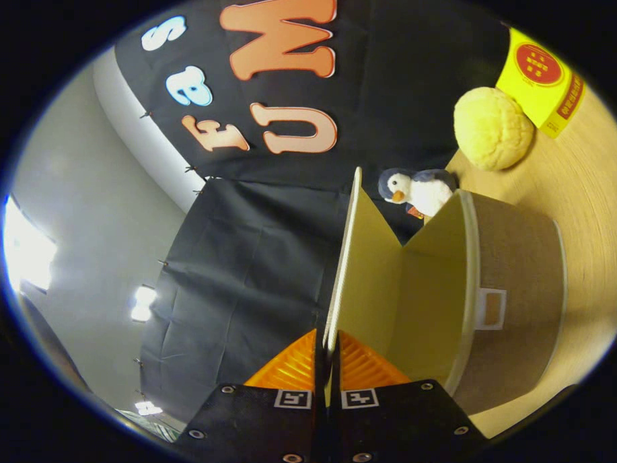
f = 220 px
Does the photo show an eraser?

no

Is a round yellow plush ball visible?

yes

Say which is nearer to the lens: the point at (148, 208) or the point at (211, 331). Use a full sentence.

Of the point at (148, 208) and the point at (211, 331), the lower depth value goes to the point at (211, 331).

In this picture, how far from the camera is the point at (171, 295)? (Unit: cm) Use a full sentence.

In camera coordinates, the point at (171, 295) has a depth of 99.9 cm.

